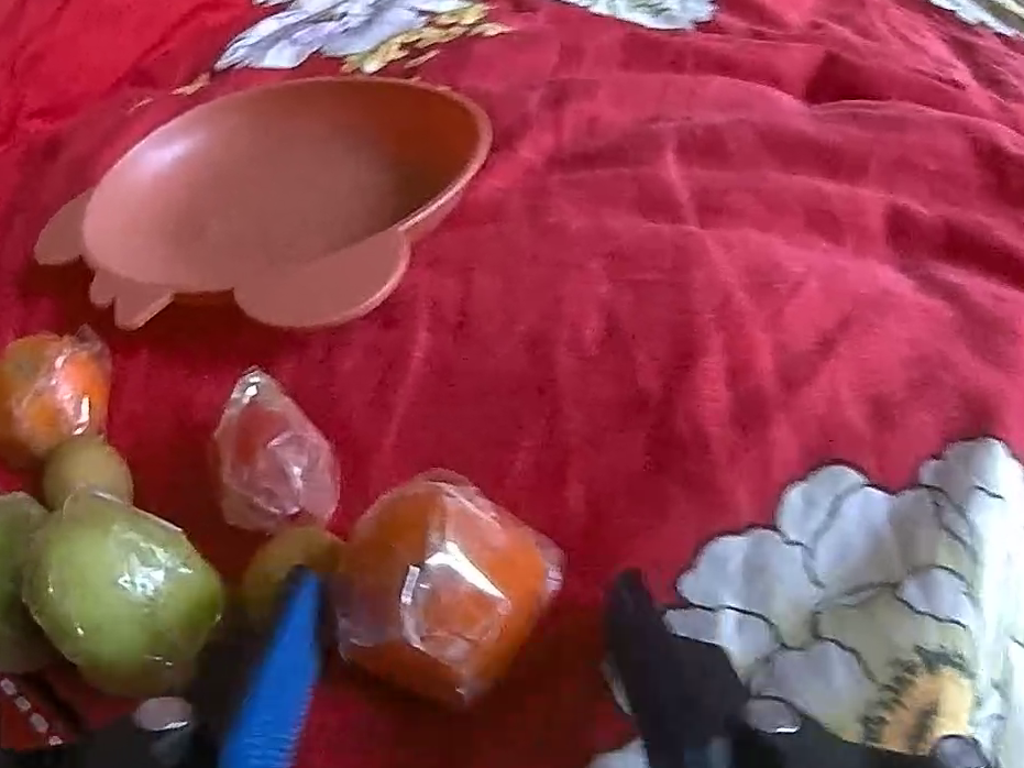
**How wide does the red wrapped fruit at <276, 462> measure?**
27 mm.

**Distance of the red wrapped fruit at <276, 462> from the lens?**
141 mm.

